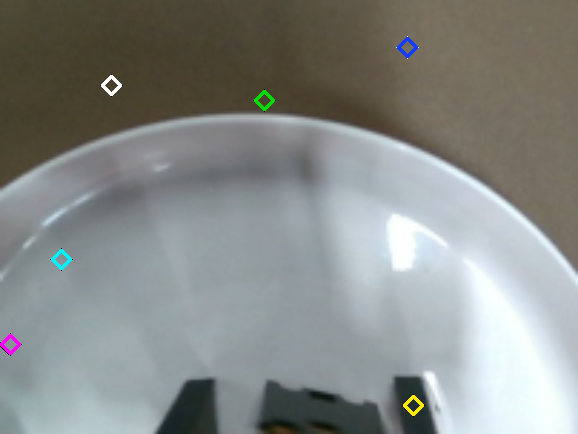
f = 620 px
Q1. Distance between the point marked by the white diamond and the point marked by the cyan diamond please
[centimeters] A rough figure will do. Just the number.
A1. 4

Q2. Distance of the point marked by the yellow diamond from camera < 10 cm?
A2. no

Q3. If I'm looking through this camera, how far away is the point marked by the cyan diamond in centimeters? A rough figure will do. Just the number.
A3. 15

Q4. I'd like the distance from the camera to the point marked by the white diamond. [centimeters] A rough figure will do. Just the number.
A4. 15

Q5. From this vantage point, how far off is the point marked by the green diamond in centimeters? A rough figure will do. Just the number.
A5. 15

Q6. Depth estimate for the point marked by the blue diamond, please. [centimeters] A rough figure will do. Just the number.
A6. 14

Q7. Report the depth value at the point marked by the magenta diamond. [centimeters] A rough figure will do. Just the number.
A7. 15

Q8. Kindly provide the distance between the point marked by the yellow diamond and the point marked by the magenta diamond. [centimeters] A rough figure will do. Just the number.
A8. 9

